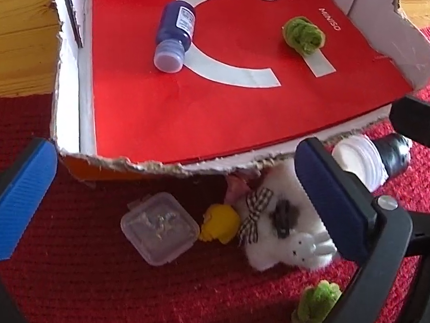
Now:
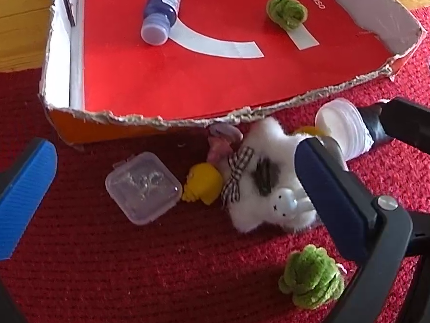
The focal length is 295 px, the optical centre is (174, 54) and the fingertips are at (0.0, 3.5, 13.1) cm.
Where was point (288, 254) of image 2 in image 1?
[302, 288]
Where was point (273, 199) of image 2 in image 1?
[292, 244]
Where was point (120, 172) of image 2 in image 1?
[136, 213]
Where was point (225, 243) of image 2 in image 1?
[240, 280]
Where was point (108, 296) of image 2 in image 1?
out of view
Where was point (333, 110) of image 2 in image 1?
[350, 147]
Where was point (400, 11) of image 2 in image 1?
[417, 37]
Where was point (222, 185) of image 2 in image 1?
[240, 225]
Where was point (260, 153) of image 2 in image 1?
[279, 195]
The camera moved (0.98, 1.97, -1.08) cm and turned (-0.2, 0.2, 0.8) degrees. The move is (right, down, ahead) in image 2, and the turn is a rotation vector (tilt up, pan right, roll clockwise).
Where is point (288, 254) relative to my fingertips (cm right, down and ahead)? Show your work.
Same point in image 1: (302, 288)
Lens distortion: too large to triangulate
Estimated depth ≈ 12.7 cm
Right of the camera ≈ 6.3 cm
Down from the camera ≈ 11.1 cm
From the fingertips = (right, down, depth) - fingertips = (6.3, 11.1, 12.7) - (0.0, 3.5, 13.1) = (6.3, 7.6, -0.4) cm
Between the fingers? no
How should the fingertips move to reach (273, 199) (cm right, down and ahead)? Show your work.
Same point in image 1: (292, 244)
Lens distortion: too large to triangulate
Estimated depth ≈ 11.9 cm
Right of the camera ≈ 4.6 cm
Down from the camera ≈ 6.7 cm
From the fingertips = (right, down, depth) - fingertips = (4.6, 6.7, 11.9) - (0.0, 3.5, 13.1) = (4.6, 3.2, -1.2) cm
Between the fingers? no
